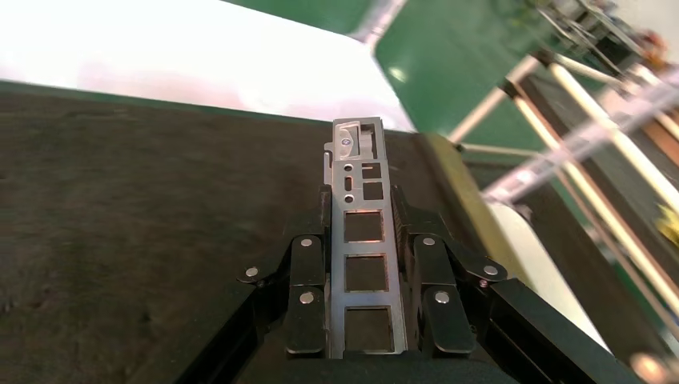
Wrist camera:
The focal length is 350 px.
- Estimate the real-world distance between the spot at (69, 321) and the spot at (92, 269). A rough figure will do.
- 3 cm
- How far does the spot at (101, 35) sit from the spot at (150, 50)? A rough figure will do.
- 5 cm
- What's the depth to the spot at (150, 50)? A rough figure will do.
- 46 cm
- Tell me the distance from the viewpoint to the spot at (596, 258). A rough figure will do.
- 130 cm
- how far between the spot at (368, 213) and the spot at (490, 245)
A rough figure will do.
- 26 cm
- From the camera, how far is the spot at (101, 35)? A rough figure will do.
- 42 cm
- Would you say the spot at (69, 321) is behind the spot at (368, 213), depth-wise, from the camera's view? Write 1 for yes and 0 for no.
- 1
